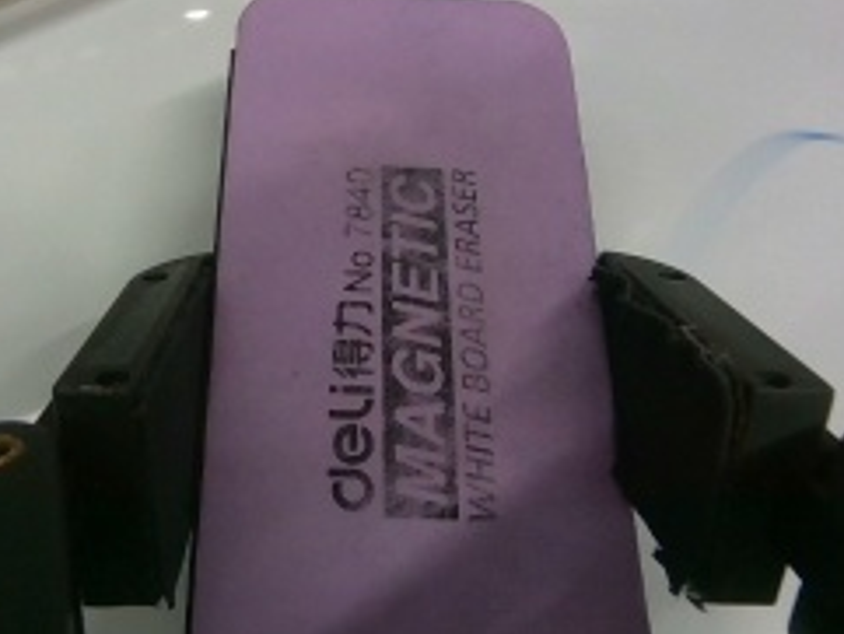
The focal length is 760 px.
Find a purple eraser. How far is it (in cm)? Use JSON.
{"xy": [418, 576], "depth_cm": 7.7}
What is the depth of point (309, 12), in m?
0.105
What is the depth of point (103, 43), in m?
0.149
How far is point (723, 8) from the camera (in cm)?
15.7
